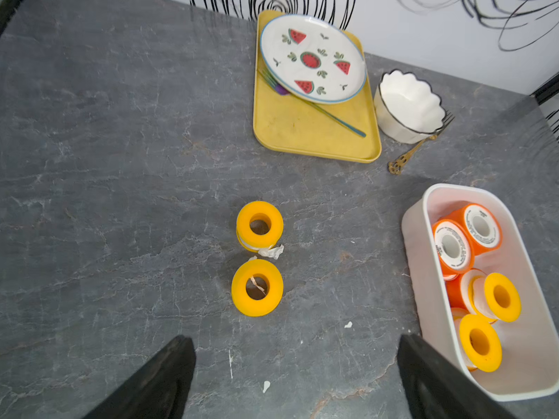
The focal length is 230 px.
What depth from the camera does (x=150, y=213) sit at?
297 millimetres

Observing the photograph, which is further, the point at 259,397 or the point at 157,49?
the point at 157,49

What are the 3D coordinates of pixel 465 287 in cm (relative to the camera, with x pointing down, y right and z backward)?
(10.3, 26.2, -31.1)

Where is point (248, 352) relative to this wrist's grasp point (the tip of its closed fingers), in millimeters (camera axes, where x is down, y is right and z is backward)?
(98, -40, -168)

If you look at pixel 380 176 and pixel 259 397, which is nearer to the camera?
pixel 259 397

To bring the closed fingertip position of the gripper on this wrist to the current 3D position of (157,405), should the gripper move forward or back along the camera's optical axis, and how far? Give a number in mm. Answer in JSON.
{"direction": "back", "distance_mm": 21}

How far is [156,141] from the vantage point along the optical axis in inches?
13.16

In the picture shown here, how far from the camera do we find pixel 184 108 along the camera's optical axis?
0.36 m

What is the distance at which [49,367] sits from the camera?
230 mm

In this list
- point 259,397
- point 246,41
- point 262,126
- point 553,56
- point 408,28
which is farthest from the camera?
point 553,56

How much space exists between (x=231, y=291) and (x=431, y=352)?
23.7cm

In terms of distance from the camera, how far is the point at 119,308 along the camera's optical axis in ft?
0.84

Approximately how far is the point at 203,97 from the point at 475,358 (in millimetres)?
490

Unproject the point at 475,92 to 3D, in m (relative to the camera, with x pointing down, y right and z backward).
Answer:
(-0.272, 0.485, -0.547)

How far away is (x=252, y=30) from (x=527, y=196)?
2.095ft

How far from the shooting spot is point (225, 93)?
15.25 inches

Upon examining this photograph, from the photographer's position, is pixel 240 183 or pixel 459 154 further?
pixel 459 154

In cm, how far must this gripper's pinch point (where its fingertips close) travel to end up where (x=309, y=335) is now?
20.8

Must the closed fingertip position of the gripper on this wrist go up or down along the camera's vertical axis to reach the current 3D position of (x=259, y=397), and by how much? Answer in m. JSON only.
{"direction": "down", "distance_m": 0.136}

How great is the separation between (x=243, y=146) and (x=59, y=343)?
11.33 inches

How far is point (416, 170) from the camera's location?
0.41m

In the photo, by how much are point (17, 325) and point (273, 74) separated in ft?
1.39

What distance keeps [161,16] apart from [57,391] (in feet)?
1.66

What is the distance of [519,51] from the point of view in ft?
1.74

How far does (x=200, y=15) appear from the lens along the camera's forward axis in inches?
17.38

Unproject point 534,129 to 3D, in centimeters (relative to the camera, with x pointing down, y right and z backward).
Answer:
(-19.0, 64.3, -54.6)

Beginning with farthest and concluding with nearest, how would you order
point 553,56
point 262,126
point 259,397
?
point 553,56
point 262,126
point 259,397
